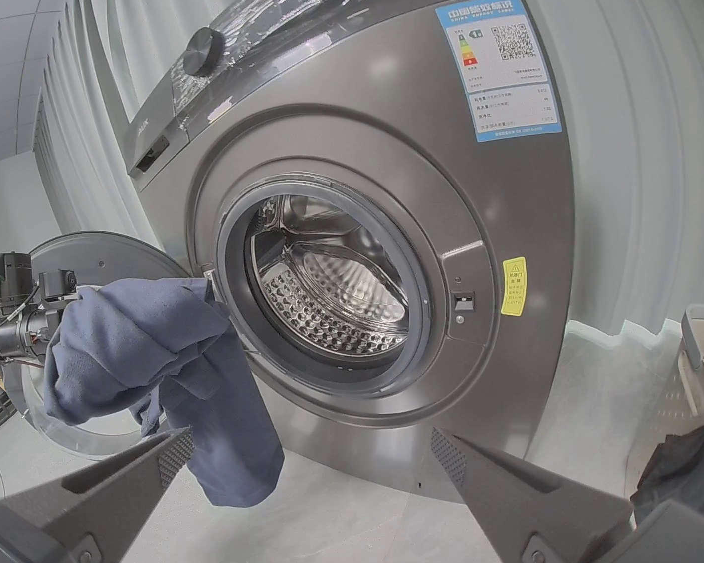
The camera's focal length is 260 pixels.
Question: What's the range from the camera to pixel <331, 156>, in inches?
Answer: It's roughly 9 inches from the lens.

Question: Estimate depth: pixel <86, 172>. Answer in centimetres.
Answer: 113 centimetres, roughly.

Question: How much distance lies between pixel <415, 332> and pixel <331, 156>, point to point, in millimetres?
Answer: That's roughly 200 millimetres.

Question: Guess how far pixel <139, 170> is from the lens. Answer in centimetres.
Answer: Close to 34 centimetres.

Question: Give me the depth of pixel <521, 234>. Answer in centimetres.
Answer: Its depth is about 20 centimetres.

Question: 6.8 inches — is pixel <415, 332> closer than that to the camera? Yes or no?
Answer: no

